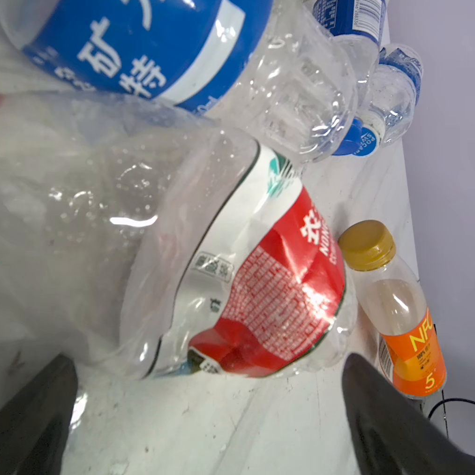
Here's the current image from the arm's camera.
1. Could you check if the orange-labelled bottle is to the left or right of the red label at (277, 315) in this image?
Right
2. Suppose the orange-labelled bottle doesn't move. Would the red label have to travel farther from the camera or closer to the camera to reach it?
Farther
